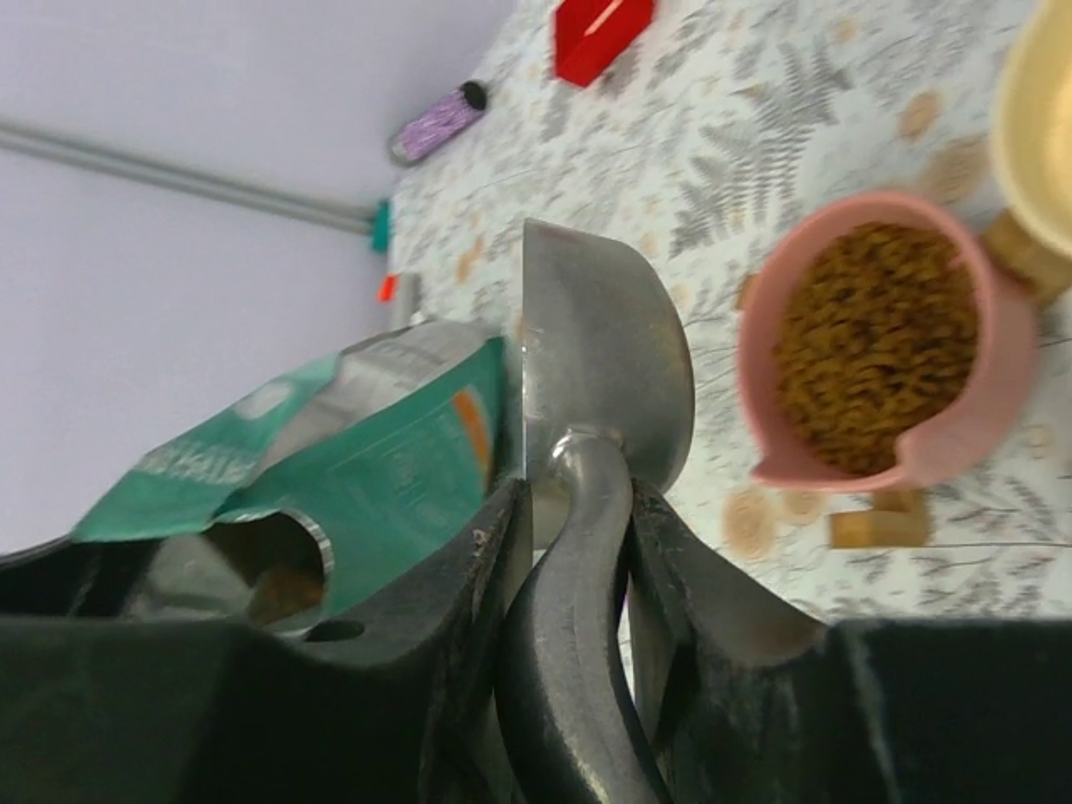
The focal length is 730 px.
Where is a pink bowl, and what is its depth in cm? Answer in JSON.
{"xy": [947, 443], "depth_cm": 26.6}
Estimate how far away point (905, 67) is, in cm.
35.7
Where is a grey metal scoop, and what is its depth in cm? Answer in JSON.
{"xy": [607, 367], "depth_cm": 15.2}
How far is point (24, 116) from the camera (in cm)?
87.2
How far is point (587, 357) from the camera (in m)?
0.151
